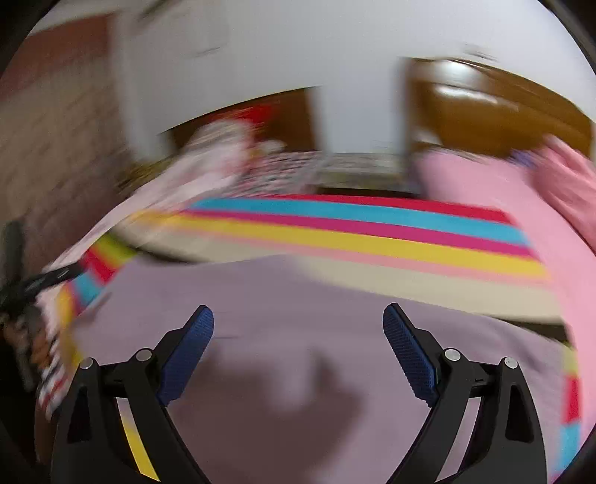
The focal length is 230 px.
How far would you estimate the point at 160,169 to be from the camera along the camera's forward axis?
72.77 inches

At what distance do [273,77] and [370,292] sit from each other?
5.325ft

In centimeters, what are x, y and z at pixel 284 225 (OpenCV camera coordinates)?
(-3.3, -4.1, 48.0)

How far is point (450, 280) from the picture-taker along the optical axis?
285 mm

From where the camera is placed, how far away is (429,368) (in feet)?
0.206

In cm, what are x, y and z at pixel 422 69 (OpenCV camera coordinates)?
(72.4, -104.3, 91.4)

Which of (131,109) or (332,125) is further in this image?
(131,109)

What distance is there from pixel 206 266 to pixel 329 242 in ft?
0.727

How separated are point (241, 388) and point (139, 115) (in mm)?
2729

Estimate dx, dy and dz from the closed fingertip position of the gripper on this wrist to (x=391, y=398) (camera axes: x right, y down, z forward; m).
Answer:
(0.083, 0.105, 0.036)

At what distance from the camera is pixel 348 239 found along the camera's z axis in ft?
1.324

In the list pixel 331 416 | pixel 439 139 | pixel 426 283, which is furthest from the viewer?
pixel 439 139

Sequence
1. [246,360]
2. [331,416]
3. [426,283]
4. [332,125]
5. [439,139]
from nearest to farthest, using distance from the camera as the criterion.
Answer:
[331,416]
[246,360]
[426,283]
[439,139]
[332,125]

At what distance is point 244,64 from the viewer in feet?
4.140

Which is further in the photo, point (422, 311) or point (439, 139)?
point (439, 139)

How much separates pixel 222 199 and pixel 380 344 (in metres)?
0.606

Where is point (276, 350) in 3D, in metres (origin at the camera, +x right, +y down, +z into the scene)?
(-0.027, 0.116, 0.234)

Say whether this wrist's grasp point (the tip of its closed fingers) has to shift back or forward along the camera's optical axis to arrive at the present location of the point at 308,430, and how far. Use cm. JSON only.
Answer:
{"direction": "forward", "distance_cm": 2.8}

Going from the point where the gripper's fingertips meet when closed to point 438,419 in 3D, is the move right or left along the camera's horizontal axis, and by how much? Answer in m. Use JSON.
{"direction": "right", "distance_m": 0.036}

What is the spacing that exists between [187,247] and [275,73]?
1449 mm

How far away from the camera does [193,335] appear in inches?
3.40

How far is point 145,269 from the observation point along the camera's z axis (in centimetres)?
40.9

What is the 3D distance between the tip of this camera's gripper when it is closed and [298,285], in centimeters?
18.6

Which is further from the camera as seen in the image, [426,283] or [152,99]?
[152,99]

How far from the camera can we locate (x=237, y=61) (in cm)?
125.0

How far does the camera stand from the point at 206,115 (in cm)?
158.3

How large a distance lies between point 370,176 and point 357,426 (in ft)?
3.858
